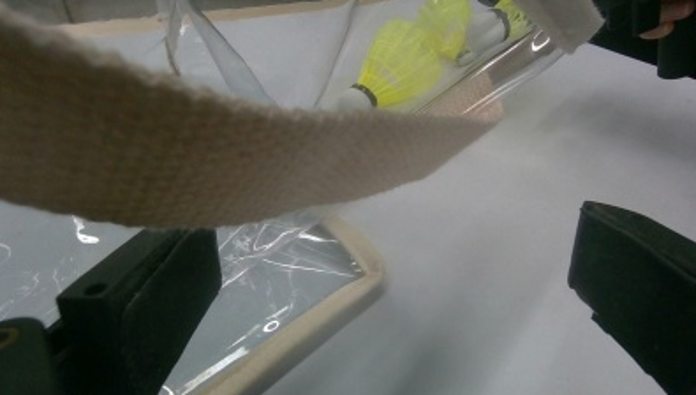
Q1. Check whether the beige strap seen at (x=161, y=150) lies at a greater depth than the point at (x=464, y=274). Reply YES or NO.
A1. NO

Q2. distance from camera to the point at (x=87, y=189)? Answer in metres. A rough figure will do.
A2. About 0.04 m.

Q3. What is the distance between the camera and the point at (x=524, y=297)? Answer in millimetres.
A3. The camera is 189 mm from the point at (x=524, y=297).

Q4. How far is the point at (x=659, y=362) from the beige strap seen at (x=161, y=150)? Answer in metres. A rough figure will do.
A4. It's about 0.09 m.

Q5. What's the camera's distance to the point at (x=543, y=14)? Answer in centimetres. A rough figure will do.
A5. The camera is 8 cm from the point at (x=543, y=14).

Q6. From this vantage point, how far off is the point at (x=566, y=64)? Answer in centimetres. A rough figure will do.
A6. I'd say 44 cm.

